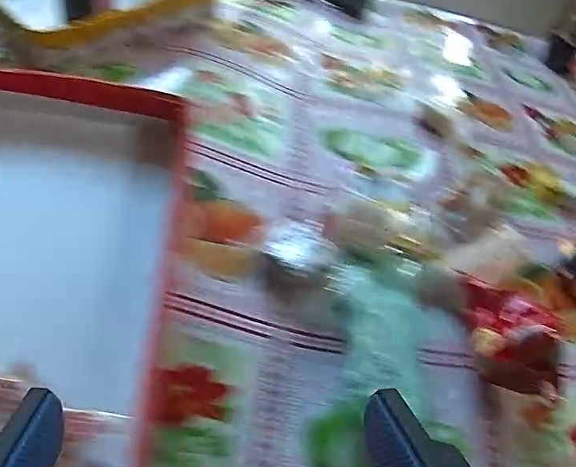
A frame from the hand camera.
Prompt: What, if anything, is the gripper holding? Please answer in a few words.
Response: Nothing visible.

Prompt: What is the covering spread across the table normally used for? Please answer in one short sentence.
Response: It is normally used to protect and decorate a table.

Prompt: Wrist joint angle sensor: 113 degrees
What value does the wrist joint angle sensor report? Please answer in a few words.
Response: 113 degrees

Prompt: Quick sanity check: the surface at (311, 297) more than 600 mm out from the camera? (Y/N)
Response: N.

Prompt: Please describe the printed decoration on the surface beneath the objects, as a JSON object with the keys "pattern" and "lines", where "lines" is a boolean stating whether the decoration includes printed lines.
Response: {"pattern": "colourful printed motifs", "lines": true}

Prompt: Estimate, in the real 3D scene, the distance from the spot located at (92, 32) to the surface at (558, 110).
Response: 522 mm.

